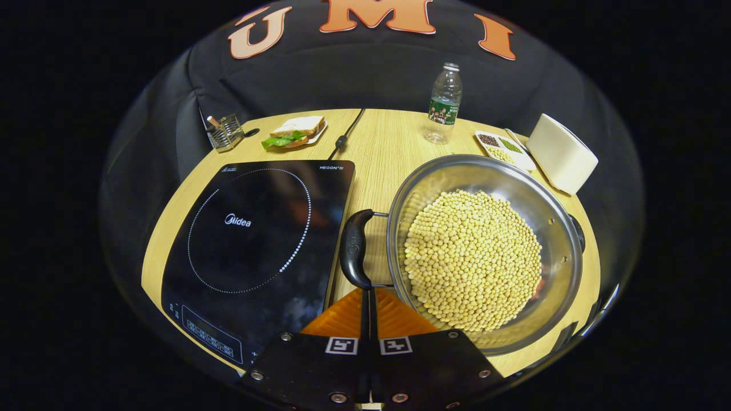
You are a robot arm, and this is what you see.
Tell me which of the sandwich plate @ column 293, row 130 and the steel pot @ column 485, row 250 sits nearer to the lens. the steel pot
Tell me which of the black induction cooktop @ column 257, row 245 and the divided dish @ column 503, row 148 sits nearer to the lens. the black induction cooktop
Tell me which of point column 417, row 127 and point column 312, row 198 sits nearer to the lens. point column 312, row 198
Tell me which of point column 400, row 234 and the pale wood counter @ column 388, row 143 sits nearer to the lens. point column 400, row 234
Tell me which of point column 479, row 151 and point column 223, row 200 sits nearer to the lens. point column 223, row 200
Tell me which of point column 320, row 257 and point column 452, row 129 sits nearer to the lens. point column 320, row 257
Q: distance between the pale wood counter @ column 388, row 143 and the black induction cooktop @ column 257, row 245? 0.327m
